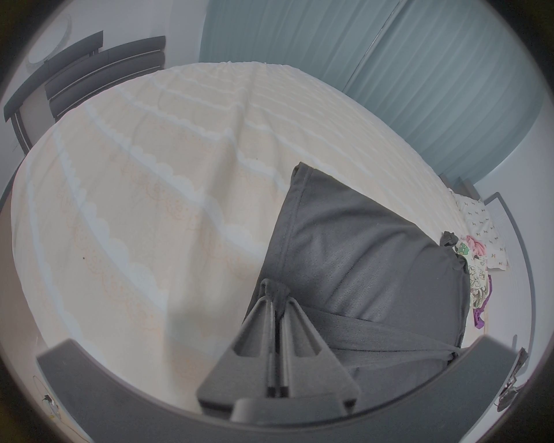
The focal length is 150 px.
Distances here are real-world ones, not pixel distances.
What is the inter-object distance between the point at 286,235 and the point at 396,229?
0.169 m

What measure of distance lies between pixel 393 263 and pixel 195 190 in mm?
225

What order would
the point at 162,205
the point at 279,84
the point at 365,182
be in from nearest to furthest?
1. the point at 162,205
2. the point at 365,182
3. the point at 279,84

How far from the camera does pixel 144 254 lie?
0.086 metres

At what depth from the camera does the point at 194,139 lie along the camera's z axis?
15.2 centimetres

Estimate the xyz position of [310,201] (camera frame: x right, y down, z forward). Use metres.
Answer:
(0.035, -0.021, 0.151)

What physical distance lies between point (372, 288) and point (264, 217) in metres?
0.124

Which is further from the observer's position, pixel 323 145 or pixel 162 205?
pixel 323 145

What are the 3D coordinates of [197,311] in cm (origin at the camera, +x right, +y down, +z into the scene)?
(-5.2, 5.9, 8.3)

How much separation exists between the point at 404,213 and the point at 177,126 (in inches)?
15.73

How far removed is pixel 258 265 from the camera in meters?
0.112

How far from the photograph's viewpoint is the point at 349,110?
0.484 metres

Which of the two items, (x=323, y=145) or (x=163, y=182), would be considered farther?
(x=323, y=145)

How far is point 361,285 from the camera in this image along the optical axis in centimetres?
12.1

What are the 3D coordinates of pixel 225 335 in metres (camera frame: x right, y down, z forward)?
(-0.033, 0.075, 0.082)

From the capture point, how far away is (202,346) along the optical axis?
7.3cm

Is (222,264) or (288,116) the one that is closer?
(222,264)

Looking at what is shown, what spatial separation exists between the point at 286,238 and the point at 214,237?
58 millimetres

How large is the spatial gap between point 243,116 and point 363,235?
0.238 metres

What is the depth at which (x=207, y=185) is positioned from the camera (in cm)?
12.7

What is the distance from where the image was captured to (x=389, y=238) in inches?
6.58

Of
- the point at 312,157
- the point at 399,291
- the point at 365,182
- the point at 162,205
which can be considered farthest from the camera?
the point at 365,182

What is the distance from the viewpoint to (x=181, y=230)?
103mm
